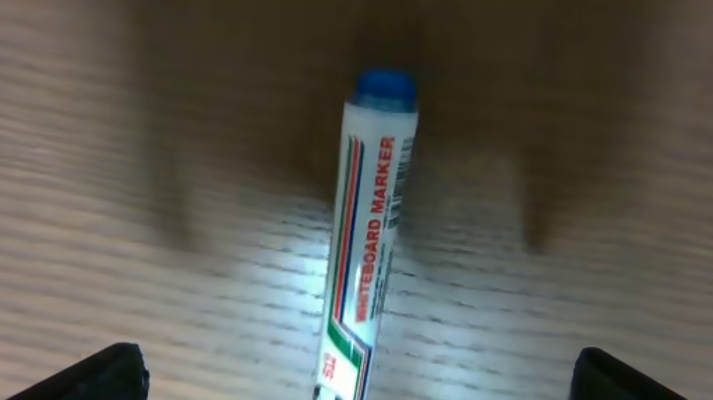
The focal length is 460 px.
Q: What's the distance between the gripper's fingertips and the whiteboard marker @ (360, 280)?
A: 2.1 centimeters
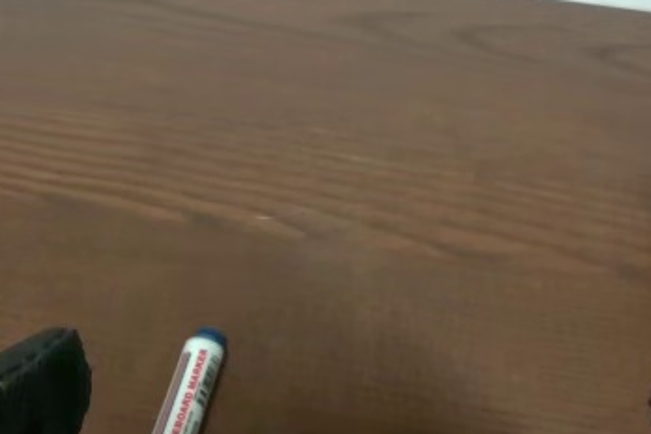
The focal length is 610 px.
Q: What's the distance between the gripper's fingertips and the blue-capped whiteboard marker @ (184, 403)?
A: 15.5 centimeters
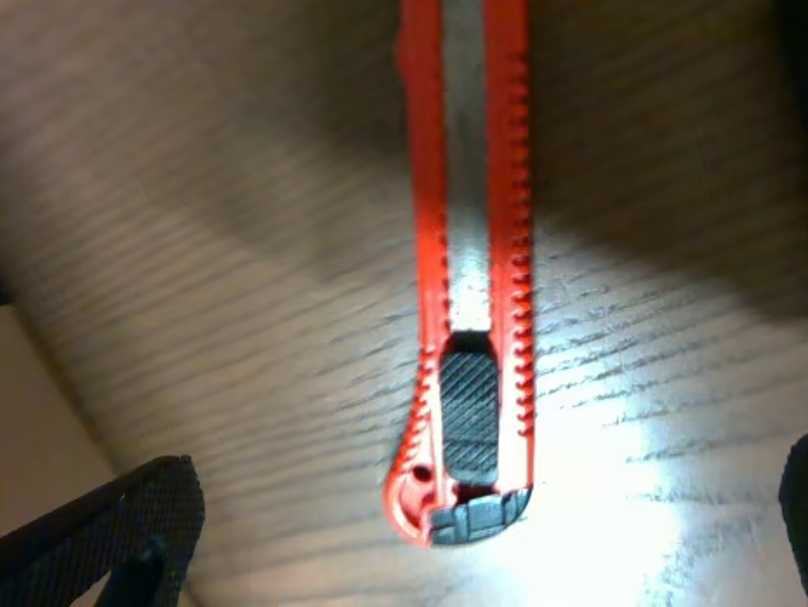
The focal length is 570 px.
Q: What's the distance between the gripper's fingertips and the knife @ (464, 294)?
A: 5.2 centimeters
